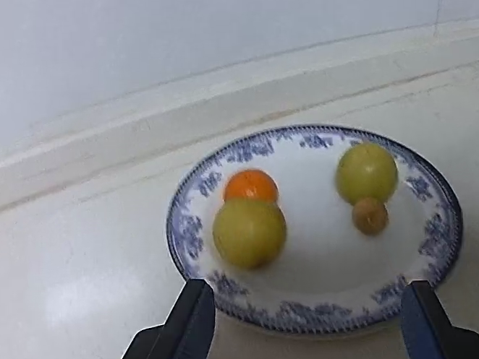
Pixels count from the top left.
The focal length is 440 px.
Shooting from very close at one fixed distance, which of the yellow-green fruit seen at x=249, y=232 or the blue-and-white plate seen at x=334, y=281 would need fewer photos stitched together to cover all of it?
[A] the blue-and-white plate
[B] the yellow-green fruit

B

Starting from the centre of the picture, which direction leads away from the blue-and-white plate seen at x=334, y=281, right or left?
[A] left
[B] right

A

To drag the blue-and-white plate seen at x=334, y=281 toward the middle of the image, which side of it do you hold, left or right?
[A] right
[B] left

B

